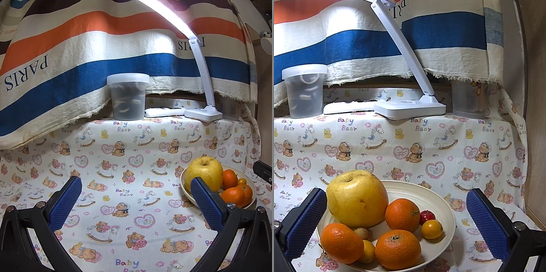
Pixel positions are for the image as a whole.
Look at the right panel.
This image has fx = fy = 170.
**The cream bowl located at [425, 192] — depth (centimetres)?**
approximately 28.3cm

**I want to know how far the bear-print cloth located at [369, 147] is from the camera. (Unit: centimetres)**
approximately 29.8cm

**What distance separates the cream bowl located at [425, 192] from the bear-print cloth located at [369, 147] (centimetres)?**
approximately 12.5cm

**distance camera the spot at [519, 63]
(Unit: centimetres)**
approximately 29.7cm

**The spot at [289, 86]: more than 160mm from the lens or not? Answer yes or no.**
yes

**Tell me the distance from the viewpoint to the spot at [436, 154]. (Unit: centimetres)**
approximately 30.9cm

